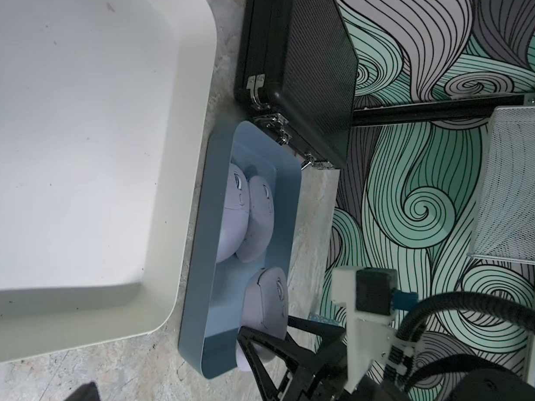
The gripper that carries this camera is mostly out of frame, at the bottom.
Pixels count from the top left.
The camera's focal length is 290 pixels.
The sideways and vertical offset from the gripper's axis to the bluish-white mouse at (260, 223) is 1.2 inches right and 3.1 inches down.
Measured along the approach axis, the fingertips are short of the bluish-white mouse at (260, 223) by 10.8 inches.
